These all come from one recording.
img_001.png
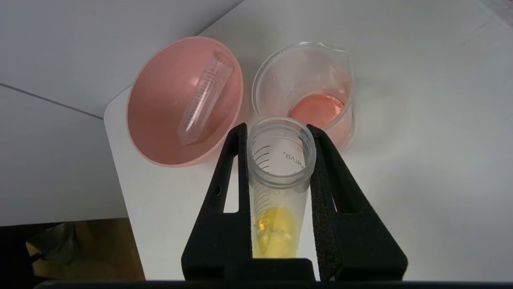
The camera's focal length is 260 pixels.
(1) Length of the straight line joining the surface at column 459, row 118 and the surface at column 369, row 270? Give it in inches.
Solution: ~10.3 in
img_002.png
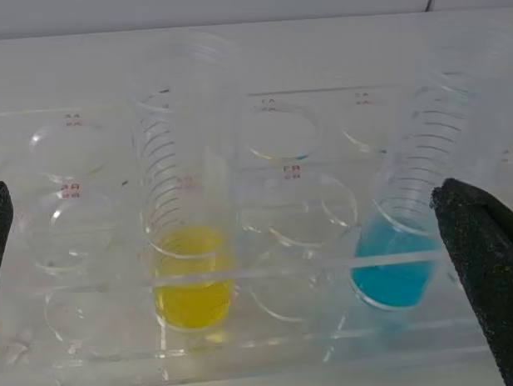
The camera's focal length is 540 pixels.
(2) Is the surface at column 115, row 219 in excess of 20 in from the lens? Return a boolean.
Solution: false
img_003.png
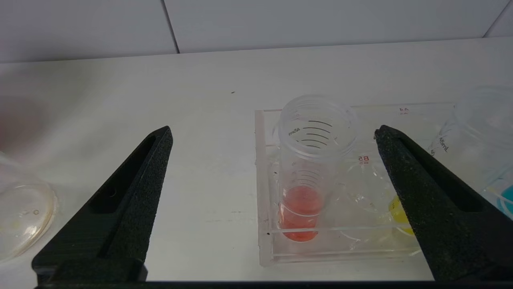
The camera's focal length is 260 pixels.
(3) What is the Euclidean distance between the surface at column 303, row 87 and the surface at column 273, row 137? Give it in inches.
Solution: ~3.1 in
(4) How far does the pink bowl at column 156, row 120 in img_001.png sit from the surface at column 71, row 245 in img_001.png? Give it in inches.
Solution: ~55.9 in
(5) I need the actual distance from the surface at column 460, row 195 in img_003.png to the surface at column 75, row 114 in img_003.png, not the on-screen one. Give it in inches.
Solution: ~13.2 in
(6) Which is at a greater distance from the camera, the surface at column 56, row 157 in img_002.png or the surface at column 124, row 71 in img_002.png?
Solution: the surface at column 124, row 71 in img_002.png
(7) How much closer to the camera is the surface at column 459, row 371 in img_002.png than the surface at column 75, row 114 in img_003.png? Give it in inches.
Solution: 2.4 in
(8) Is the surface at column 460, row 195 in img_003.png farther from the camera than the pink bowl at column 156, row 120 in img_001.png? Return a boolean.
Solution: false
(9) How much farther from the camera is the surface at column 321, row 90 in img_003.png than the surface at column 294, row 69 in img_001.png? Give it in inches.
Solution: 2.0 in
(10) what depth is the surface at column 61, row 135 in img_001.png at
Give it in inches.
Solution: ~17.0 in
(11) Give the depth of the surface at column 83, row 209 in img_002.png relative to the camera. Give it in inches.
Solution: ~10.2 in
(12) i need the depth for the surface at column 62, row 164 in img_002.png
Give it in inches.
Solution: ~10.9 in
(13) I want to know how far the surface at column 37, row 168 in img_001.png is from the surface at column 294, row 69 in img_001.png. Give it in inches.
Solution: ~20.0 in
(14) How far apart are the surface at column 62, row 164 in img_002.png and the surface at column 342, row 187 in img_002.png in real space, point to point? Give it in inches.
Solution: ~5.8 in
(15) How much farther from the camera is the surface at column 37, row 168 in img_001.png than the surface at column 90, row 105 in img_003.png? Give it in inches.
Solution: 7.1 in
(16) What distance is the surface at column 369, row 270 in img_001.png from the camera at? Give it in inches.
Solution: ~2.5 in
